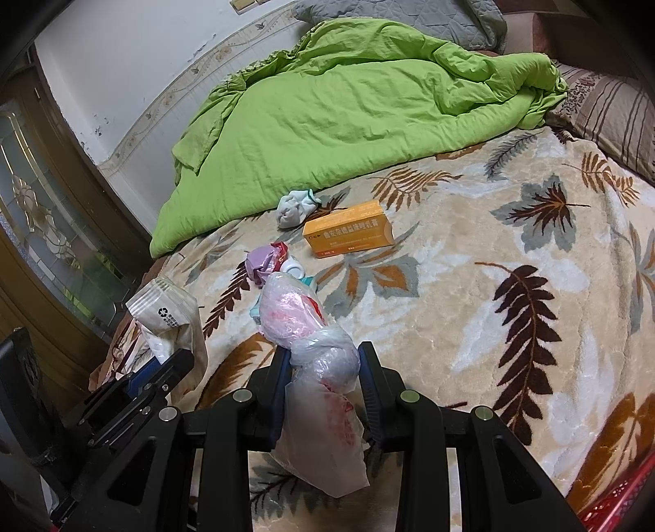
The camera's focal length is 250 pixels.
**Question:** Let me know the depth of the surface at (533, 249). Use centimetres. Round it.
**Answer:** About 18 cm

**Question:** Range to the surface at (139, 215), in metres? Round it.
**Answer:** About 0.99 m

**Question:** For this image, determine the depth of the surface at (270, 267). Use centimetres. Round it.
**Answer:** About 32 cm

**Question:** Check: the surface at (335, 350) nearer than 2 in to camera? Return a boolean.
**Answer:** False

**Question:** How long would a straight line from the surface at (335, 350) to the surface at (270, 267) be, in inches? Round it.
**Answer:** About 9 in

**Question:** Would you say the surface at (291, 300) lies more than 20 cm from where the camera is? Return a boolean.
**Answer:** False

